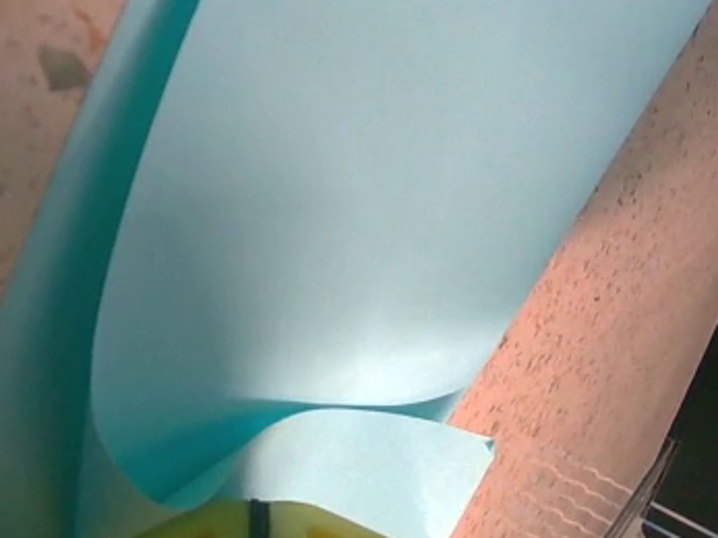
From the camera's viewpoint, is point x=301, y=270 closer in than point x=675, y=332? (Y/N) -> Y
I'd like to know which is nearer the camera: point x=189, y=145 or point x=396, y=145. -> point x=189, y=145
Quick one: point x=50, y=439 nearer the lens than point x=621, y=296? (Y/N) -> Y
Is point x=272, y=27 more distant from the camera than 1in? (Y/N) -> Y
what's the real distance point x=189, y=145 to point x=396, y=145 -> 1.2in
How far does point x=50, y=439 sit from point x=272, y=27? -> 1.5in
